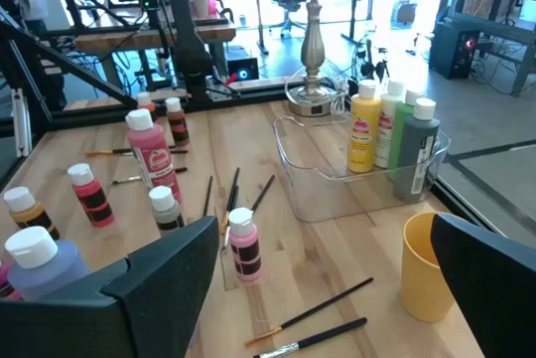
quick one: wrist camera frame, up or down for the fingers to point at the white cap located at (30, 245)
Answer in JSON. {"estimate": "down"}
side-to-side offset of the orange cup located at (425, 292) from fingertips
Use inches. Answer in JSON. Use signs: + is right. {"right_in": 4.5}
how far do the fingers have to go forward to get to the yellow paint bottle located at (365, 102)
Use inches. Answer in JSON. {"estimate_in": 17.0}
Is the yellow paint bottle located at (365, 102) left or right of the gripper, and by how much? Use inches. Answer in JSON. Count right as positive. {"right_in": 3.5}
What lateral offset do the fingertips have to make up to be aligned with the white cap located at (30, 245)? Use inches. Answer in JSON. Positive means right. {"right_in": -8.7}
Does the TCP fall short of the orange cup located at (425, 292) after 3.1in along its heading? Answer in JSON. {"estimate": true}
